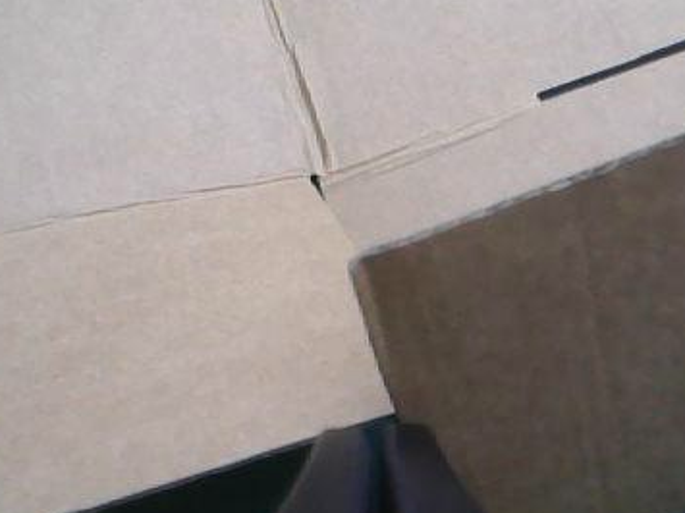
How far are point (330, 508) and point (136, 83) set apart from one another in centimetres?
16.3

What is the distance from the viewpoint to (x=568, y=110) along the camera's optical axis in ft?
0.727

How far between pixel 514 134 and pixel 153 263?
0.291 ft

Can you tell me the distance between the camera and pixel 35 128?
0.234 metres

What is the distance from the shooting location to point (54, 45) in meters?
0.239

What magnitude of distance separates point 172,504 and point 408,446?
0.117m

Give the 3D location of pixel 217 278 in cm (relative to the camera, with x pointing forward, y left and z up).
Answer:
(21.6, 2.8, -0.5)

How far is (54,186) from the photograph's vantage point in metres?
0.229

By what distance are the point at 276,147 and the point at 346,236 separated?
0.028 meters

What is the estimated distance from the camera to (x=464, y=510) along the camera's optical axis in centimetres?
9.4

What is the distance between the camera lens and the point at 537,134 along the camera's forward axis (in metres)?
0.221

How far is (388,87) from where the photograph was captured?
228 millimetres

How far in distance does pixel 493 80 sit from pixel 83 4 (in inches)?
4.09

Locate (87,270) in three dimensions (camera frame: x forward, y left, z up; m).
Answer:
(0.220, 0.058, -0.003)

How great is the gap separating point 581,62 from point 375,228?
6.3 centimetres

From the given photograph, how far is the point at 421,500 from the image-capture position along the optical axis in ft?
0.313

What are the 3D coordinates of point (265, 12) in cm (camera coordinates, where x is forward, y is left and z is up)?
(23.7, 1.9, 6.1)

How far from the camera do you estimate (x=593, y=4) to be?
22.8 cm
